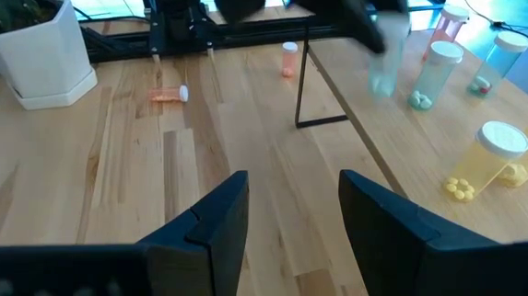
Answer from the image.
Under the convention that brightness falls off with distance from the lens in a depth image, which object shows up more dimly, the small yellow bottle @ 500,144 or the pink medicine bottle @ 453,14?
The pink medicine bottle.

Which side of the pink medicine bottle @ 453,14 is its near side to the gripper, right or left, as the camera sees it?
Left.

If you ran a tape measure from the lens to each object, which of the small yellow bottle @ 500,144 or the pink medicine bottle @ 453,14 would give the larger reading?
The pink medicine bottle.

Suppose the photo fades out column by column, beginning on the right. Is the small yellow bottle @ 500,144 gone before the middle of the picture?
Yes.

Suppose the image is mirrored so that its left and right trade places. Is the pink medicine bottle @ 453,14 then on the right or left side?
Left.

